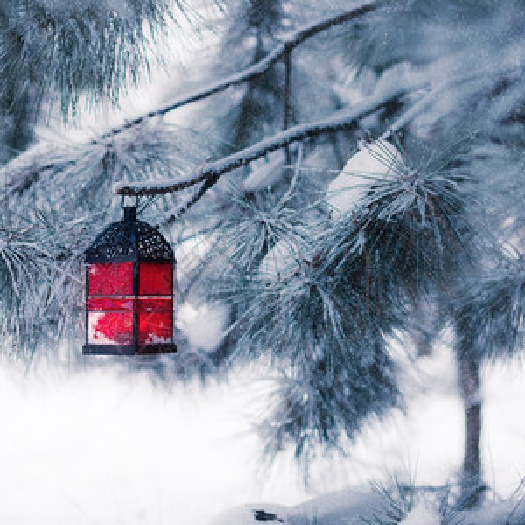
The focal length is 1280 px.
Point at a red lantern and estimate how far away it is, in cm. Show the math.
Pixel: (130, 291)
Opposite edges: (128, 354), (132, 207)
Span in the image = √((132 − 128)² + (354 − 207)²) = 147 px
True span ≈ 21.1 cm
Distance from the camera = focal length × true span / span in the image = 1280 × 21.1 / 147 = 183.7 cm
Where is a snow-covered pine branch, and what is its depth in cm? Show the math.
Pixel: (275, 144)
Opposite edges: (118, 193), (426, 84)
Span in the image = √((426 − 118)² + (193 − 84)²) = 327 px
True span ≈ 54.2 cm
Distance from the camera = focal length × true span / span in the image = 1280 × 54.2 / 327 = 212.2 cm
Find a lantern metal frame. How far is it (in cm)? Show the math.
Pixel: (135, 252)
Opposite edges: (128, 354), (130, 207)
Span in the image = √((130 − 128)² + (354 − 207)²) = 147 px
True span ≈ 21.2 cm
Distance from the camera = focal length × true span / span in the image = 1280 × 21.2 / 147 = 184.6 cm
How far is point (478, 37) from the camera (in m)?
2.01
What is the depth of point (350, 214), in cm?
189.7
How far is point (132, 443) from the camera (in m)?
2.70
